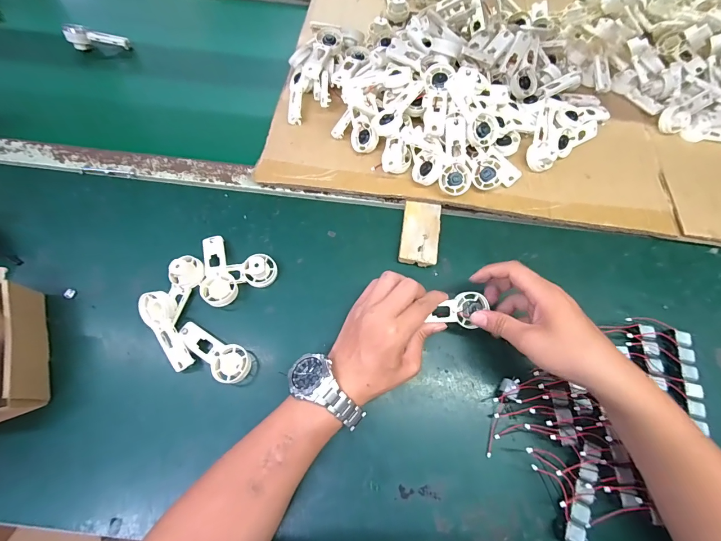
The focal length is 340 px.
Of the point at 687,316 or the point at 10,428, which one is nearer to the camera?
the point at 10,428

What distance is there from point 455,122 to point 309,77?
0.226 m

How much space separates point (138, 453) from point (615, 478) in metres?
0.494

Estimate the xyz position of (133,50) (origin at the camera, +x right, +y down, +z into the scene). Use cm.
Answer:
(-39.9, -38.6, 59.9)

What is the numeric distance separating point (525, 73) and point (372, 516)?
1.999ft

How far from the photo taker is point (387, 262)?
0.439 m

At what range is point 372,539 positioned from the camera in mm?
334

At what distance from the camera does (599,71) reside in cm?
53.9

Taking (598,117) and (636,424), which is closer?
(636,424)

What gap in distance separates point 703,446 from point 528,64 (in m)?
0.501

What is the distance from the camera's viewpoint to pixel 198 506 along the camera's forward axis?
0.955 feet

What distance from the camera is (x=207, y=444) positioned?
361 mm

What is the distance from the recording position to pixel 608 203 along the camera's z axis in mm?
462

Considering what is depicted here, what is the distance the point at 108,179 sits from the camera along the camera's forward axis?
47.4cm

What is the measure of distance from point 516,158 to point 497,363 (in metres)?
0.288

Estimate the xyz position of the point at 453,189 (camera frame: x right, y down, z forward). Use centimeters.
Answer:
(12.0, -10.4, 44.0)

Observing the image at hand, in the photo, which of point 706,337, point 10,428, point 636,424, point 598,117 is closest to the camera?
point 636,424

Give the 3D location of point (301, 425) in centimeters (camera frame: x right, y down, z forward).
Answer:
(-5.6, 14.7, 32.1)

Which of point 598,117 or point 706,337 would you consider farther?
point 598,117

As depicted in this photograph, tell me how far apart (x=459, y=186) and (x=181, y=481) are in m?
0.458

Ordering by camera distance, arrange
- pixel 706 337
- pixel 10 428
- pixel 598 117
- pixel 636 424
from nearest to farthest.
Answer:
pixel 636 424, pixel 10 428, pixel 706 337, pixel 598 117

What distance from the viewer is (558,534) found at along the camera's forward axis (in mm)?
337

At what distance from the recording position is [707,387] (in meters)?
0.393
